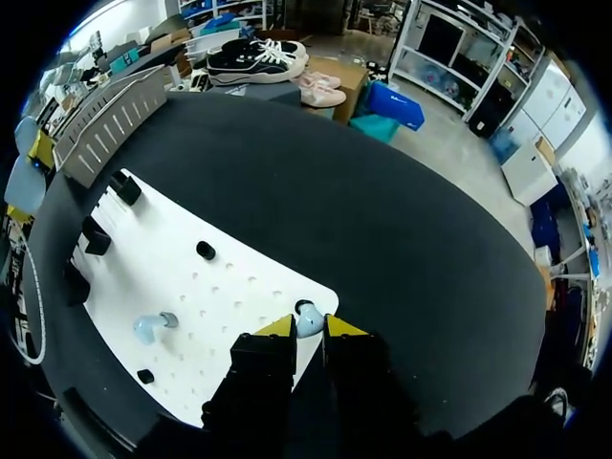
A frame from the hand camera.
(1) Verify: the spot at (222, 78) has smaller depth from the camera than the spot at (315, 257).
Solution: No.
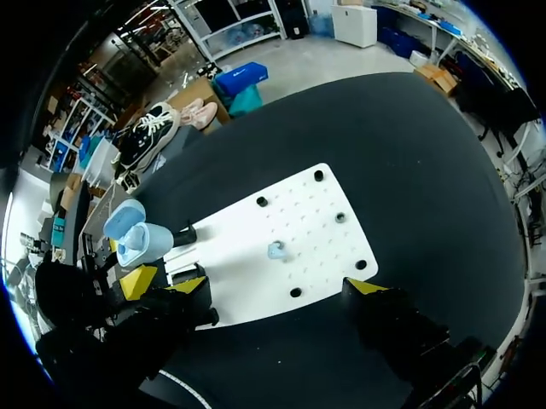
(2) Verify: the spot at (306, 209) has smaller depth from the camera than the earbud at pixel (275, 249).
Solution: No.
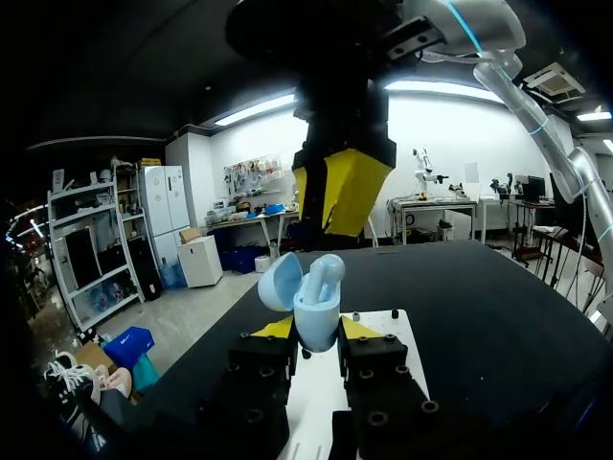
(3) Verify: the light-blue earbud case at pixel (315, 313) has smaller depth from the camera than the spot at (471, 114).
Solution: Yes.
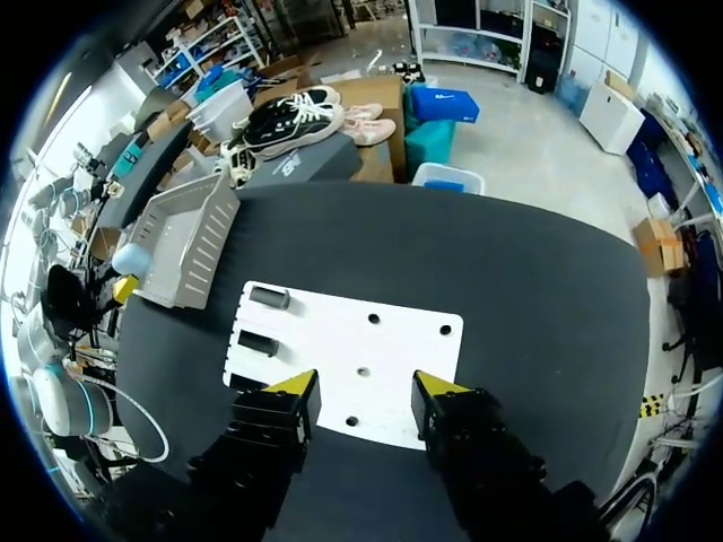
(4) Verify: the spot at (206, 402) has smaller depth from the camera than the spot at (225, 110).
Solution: Yes.
